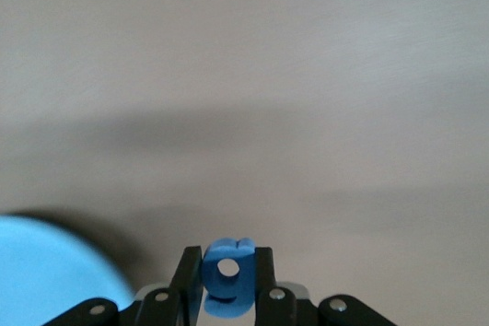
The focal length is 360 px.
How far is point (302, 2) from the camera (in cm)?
23.6
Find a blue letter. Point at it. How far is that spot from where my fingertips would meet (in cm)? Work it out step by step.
Where the fingertips would meet: pixel (228, 264), depth ~ 16.4 cm
Blue letter: pixel (226, 277), depth ~ 15.1 cm
Ahead = object depth - fingertip depth = 15.1 - 16.4 = -1.3 cm
Right of the fingertips ~ 0.0 cm
Down from the fingertips ~ 0.1 cm
Total distance = sqrt(ahead**2 + right**2 + down**2) = sqrt((-1.3)**2 + 0.0**2 + 0.1**2) = 1.3 cm
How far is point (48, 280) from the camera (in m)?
0.262
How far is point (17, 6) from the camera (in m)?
0.248
